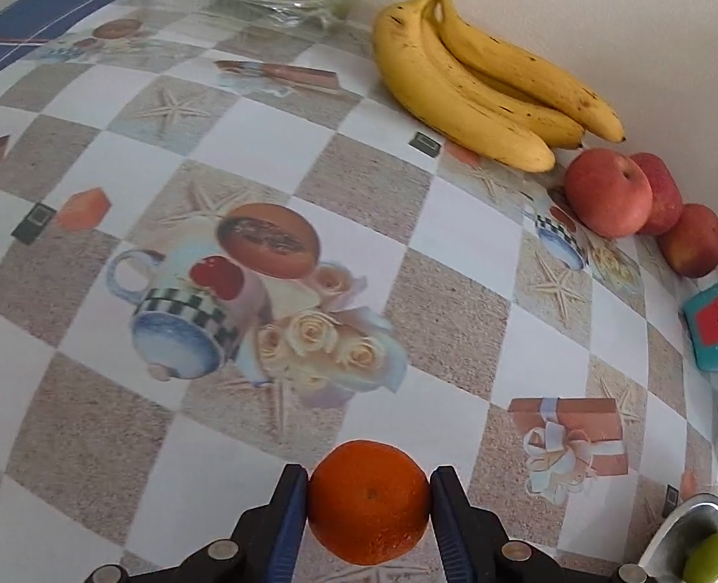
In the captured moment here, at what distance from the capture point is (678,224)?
29.2cm

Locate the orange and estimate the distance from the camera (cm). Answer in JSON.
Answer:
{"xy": [369, 512], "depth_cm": 9.5}

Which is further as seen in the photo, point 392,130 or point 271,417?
point 392,130

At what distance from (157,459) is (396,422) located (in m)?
0.10

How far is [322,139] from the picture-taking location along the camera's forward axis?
228 mm

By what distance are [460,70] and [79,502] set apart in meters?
0.35

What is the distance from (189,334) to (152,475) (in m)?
0.06

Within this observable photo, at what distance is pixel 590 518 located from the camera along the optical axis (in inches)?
6.62

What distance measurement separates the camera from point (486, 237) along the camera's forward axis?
0.23 meters

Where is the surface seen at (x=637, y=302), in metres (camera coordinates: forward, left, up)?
(0.259, -0.218, 0.002)

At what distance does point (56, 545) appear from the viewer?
0.10 metres

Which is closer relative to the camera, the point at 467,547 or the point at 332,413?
the point at 467,547

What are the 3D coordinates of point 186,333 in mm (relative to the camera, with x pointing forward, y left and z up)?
(157, 73, -16)

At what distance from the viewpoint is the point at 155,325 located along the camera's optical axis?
0.509ft

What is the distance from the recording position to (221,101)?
0.735 feet

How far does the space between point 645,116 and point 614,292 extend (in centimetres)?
21.3

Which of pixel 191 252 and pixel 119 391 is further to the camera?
pixel 191 252

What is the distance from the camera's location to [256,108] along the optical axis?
228 mm
